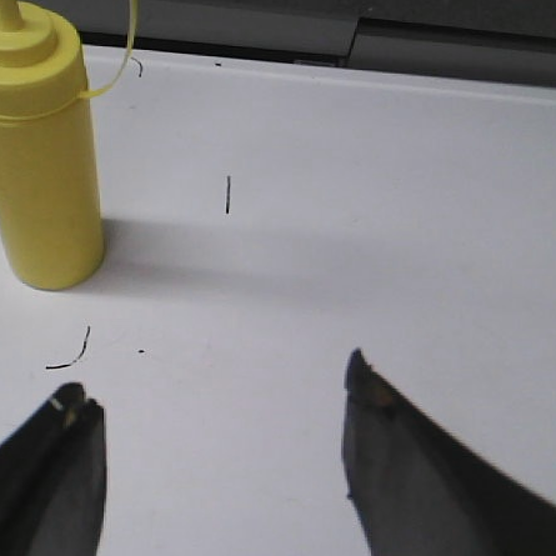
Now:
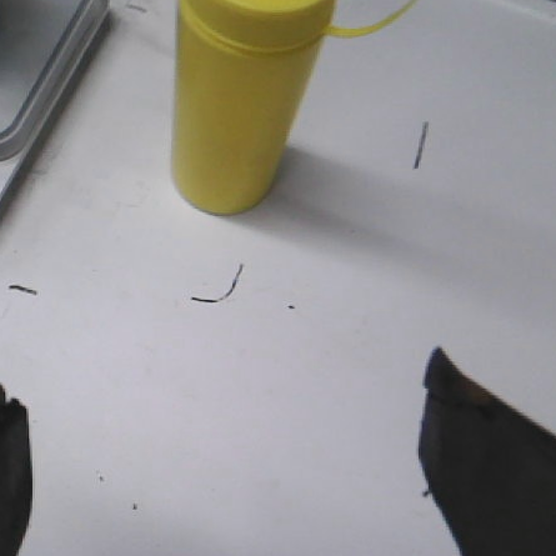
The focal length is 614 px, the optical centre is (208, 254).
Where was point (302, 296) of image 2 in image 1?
[150, 340]
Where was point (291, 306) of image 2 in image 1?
[141, 351]
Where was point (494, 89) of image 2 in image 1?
[279, 140]
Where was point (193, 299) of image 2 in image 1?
[47, 368]
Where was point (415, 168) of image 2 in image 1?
[227, 212]
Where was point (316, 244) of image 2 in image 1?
[155, 293]
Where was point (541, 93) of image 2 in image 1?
[317, 134]
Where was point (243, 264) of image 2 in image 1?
[90, 326]
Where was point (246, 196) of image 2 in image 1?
[79, 265]
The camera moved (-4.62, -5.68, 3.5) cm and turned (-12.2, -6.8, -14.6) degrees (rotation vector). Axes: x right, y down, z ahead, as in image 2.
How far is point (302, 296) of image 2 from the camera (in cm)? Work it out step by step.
Same point in image 1: (150, 340)
Lens distortion: small
Without the rotation = (150, 340) rotated by (12.2, 6.8, 14.6) degrees = (220, 202)
Disparity in y = 202 - 296 = -94 px
Pixels from centre = 202 - 254 = -52 px
Depth = (focal length * move down - pixels from centre * move ahead) / disparity = (614 * (-5.68) - (-52) * 3.5) / (-94) = (-3487.52 - (-182)) / (-94) = -3305.52 / (-94) = 35.2 cm
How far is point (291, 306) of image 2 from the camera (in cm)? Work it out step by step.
Same point in image 1: (141, 351)
Lens distortion: small
Without the rotation = (141, 351) rotated by (12.2, 6.8, 14.6) degrees = (208, 210)
Disparity in y = 210 - 306 = -96 px
Pixels from centre = 210 - 254 = -44 px
Depth = (focal length * move down - pixels from centre * move ahead) / disparity = (614 * (-5.68) - (-44) * 3.5) / (-96) = (-3487.52 - (-154)) / (-96) = -3333.52 / (-96) = 34.7 cm
